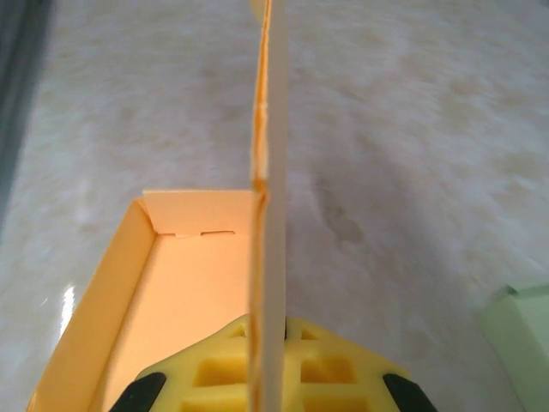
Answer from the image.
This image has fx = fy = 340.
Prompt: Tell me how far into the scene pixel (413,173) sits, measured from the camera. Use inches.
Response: 13.2 in

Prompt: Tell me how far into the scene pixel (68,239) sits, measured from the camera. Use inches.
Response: 10.7 in

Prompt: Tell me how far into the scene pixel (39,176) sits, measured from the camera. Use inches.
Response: 12.0 in

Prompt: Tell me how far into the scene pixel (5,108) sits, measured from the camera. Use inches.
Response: 14.1 in

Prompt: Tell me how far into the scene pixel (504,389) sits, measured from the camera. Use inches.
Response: 8.9 in

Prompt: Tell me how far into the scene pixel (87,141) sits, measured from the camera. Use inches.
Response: 13.1 in

